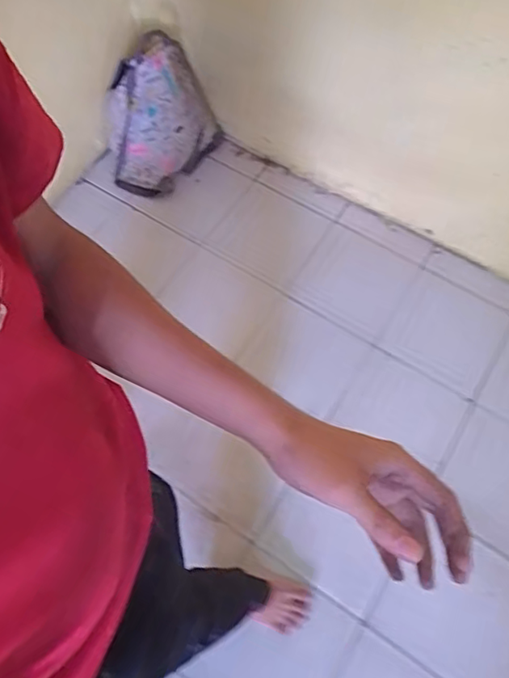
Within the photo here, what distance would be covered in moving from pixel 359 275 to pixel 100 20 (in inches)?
39.57

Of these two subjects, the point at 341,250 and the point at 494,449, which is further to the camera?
the point at 341,250

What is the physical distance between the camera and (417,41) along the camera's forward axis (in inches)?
45.79

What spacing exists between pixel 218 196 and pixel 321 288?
432 mm

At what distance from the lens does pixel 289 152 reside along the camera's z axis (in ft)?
5.488

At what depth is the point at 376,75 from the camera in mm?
1306

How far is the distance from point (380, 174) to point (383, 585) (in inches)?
41.22

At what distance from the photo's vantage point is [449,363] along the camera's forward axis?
1503 mm

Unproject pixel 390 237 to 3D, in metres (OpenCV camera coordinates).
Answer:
(0.408, -0.302, 1.655)

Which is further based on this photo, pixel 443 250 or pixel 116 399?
pixel 443 250

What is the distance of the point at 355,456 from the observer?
39.2cm

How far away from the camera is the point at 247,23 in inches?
54.82

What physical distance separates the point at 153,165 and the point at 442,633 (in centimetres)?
139.4

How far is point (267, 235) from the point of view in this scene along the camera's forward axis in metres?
1.688

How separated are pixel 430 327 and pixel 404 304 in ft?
0.325

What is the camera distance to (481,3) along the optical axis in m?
1.024

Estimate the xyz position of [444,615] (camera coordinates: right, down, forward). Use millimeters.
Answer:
(423, 611, 1285)

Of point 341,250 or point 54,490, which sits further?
point 341,250

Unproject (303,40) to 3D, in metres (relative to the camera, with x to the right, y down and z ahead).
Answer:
(0.122, -0.746, 1.353)

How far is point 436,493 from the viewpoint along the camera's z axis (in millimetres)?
390

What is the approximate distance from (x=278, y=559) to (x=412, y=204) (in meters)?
1.000

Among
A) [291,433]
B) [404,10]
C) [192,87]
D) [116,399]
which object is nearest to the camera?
[291,433]

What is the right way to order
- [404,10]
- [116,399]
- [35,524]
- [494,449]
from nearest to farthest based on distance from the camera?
[35,524] < [116,399] < [404,10] < [494,449]
